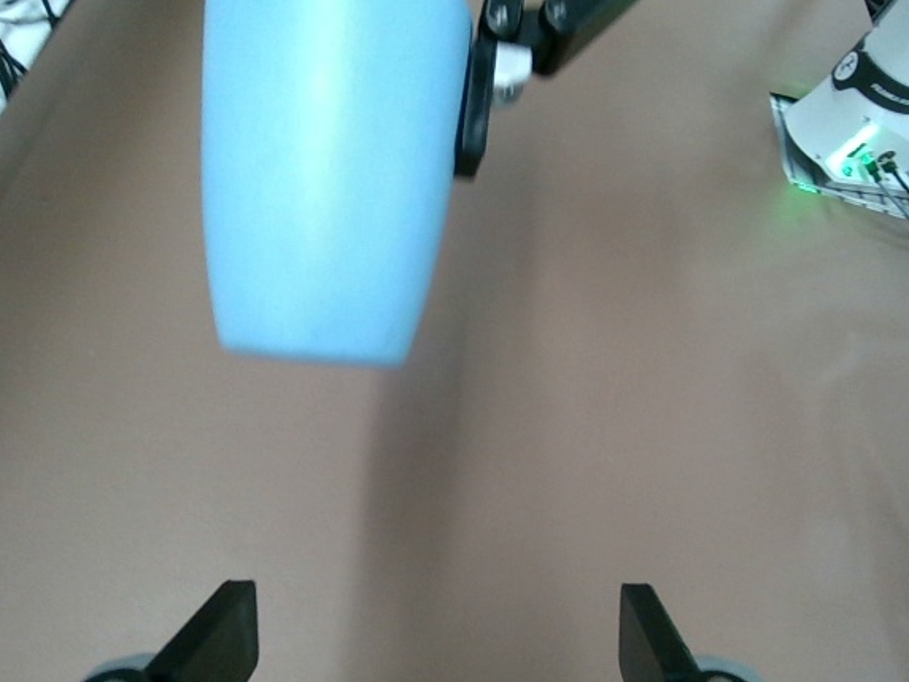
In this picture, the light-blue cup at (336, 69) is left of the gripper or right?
Should be left.
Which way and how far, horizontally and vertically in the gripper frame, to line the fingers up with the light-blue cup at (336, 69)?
Move 29mm to the left and 141mm up.
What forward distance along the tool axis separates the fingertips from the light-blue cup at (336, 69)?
Roughly 16mm.
